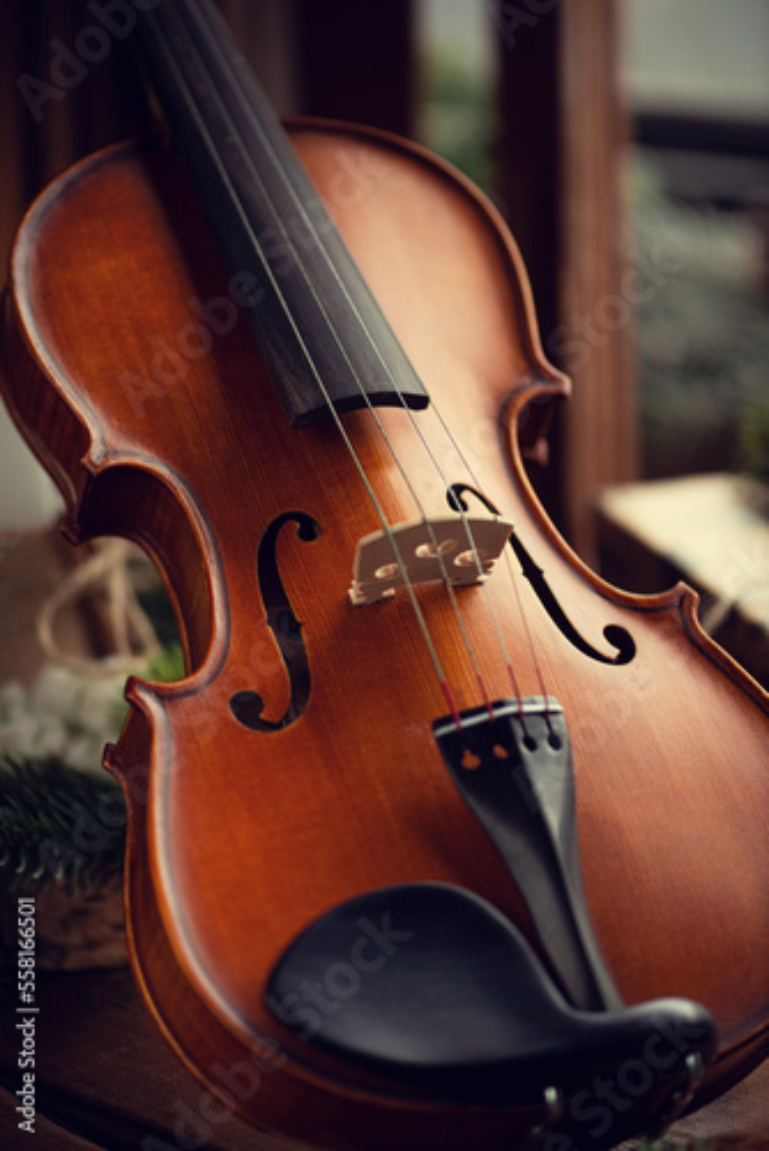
I'd like to know which is nearer the camera: the violin tailpiece or the violin sound hole at (279, 629).

the violin tailpiece

What's the distance from my viewpoint to the black chinrest at (466, 1004)? A rough figure will do.

roughly 35 cm

How long is the violin bridge, measured along its longest visible side? A rough figure will do.

roughly 4 cm

